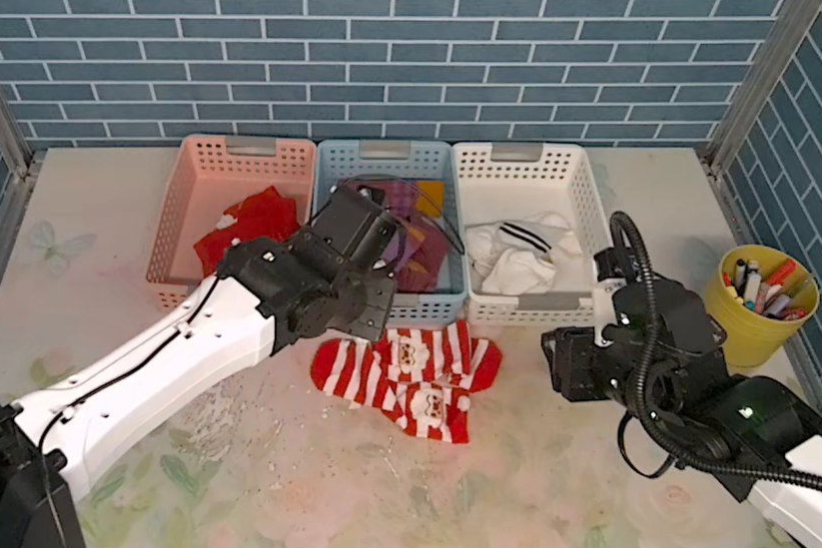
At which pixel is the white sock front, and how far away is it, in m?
(544, 233), 1.073 m
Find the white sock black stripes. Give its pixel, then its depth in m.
(523, 262), 1.005 m
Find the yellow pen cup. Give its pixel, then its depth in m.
(763, 295), 0.924 m
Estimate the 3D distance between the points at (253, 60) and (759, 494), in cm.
85.9
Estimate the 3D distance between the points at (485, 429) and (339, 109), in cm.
55.5
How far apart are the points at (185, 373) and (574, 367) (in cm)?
38.7
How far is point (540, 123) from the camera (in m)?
1.23
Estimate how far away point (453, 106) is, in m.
1.19
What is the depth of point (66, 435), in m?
0.45
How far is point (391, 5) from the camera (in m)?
1.05
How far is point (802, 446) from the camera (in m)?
0.52
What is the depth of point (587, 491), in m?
0.89
